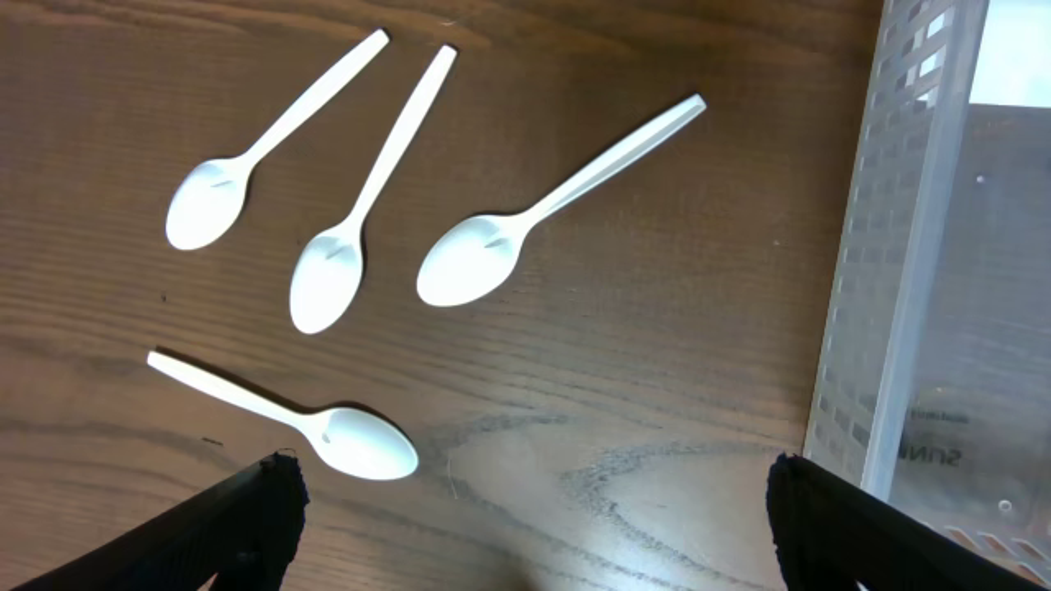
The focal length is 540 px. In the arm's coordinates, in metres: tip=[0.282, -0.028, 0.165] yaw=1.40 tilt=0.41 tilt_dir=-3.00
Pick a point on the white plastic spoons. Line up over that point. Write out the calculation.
White plastic spoons: pixel (477, 261)
Going straight down, the gripper lands at: (575, 341)
Gap right in the picture ≈ -0.050 m
Gap up in the picture ≈ 0.039 m
Picture right, in the arm's axes = (cos(yaw), sin(yaw)) = (cos(1.40), sin(1.40)) = (0.170, 0.985)
Picture up, in the arm's axes = (-sin(yaw), cos(yaw)) = (-0.985, 0.170)
Move = gap right × picture right + gap up × picture up = -0.050 × (0.170, 0.985) + 0.039 × (-0.985, 0.170) = (-0.047, -0.043) m
New position = tip + move = (0.282, -0.028) + (-0.047, -0.043) = (0.235, -0.071) m
Distance to move = √((-0.047)² + (-0.043)²) = 0.064 m
Lined up already (within 0.02 m)? 0.064 ≥ 0.02, so no
